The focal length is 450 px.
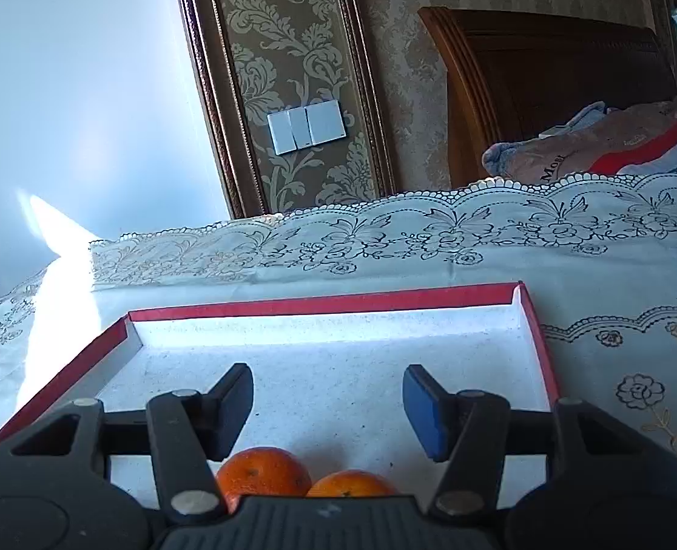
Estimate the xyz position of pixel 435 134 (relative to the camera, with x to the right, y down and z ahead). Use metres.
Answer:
(0.265, -0.382, 1.175)

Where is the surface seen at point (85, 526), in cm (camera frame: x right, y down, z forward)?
(-3.3, 3.4, 4.6)

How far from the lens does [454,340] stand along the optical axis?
0.937ft

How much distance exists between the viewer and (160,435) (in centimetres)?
7.4

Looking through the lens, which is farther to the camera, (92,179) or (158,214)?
(158,214)

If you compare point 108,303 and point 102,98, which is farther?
point 102,98

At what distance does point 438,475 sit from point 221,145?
797 millimetres

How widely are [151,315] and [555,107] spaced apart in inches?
52.73

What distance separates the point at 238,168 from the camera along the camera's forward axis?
0.885 m

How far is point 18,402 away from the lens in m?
0.306

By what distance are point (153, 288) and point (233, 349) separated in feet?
0.653

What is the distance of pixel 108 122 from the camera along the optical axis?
79.4cm

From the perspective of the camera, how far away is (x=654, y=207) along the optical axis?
1.370 feet

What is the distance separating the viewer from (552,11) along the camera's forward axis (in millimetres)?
1340

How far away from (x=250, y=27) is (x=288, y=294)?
2.237 feet

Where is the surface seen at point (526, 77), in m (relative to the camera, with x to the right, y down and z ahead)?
(0.559, -0.578, 1.163)

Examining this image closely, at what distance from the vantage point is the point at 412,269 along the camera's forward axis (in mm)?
406

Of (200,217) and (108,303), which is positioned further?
(200,217)

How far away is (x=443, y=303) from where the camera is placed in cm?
28.8

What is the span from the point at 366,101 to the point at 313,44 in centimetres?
18.6

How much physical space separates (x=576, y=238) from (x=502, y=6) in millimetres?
1202

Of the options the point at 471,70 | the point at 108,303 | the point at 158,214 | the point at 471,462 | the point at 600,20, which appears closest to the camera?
the point at 471,462

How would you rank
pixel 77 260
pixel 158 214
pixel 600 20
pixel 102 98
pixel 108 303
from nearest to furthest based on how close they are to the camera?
1. pixel 108 303
2. pixel 77 260
3. pixel 102 98
4. pixel 158 214
5. pixel 600 20
